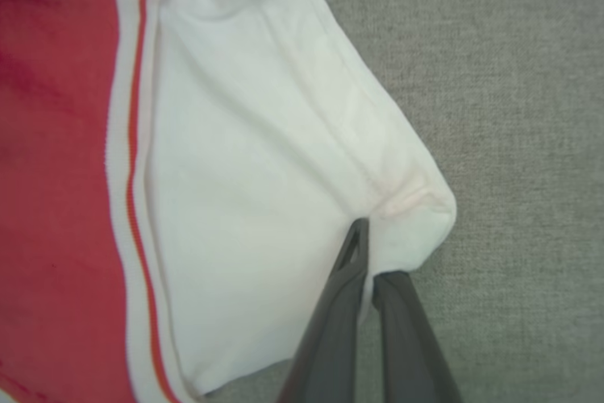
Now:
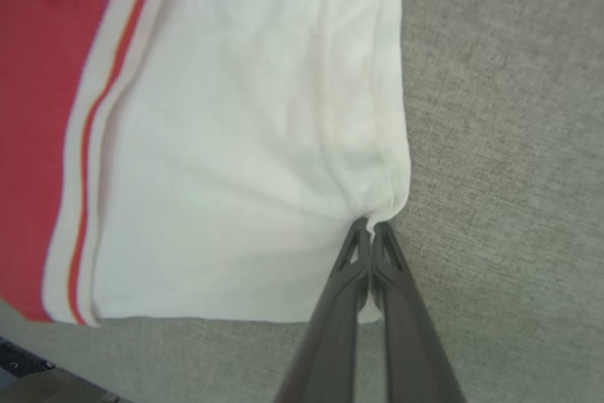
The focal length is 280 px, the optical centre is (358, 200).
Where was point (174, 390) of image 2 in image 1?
out of view
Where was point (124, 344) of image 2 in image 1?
out of view
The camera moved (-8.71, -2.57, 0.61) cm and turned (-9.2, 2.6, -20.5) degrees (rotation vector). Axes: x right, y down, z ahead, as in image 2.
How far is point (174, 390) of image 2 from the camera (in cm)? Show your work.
Match in image 1: out of view, so can't triangulate
Depth ≈ 11.8 cm
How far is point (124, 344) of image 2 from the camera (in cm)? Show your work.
Match in image 1: out of view, so can't triangulate
Depth ≈ 11.4 cm
